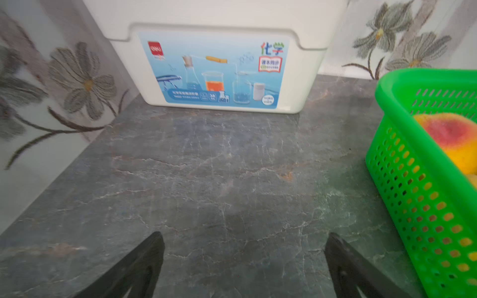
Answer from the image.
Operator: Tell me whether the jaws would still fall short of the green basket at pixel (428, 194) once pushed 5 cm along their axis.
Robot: No.
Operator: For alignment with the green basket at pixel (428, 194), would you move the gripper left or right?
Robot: right
